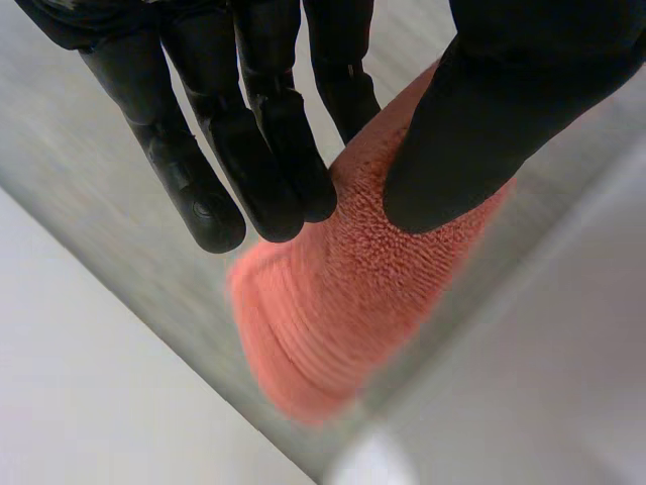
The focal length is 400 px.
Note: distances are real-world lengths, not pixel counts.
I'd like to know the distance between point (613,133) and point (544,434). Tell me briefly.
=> ~51.4 cm
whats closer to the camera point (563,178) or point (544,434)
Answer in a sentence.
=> Pretty sure it's point (544,434).
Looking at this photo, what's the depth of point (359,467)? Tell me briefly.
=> Around 61.3 cm.
